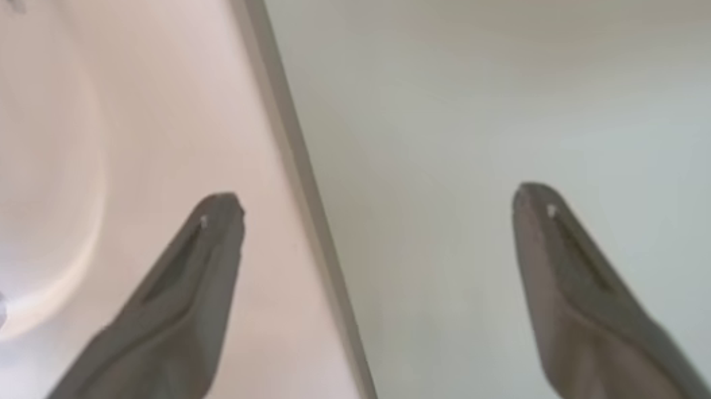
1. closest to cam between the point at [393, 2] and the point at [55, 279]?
the point at [393, 2]
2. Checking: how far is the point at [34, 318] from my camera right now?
39.4 cm
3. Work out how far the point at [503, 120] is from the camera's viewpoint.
24.3 cm
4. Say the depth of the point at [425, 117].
24.8 cm
